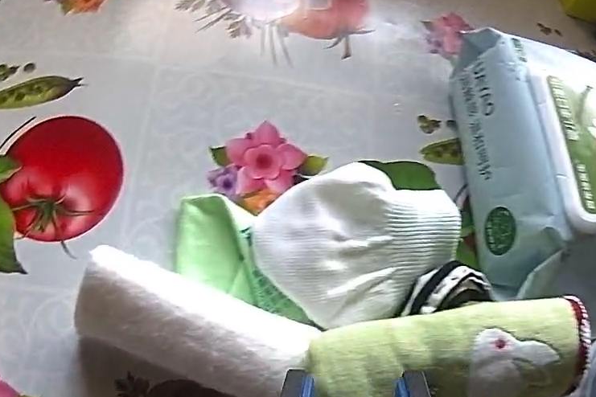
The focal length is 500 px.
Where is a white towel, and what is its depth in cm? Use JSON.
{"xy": [185, 329], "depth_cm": 17.8}
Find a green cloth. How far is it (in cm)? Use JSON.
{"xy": [489, 361], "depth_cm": 17.9}
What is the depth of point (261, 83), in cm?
25.6
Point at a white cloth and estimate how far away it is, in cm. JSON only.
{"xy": [346, 245], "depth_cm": 20.8}
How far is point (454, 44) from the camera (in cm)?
30.7
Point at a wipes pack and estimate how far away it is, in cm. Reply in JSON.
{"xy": [565, 219], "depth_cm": 21.3}
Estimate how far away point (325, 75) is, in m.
0.269
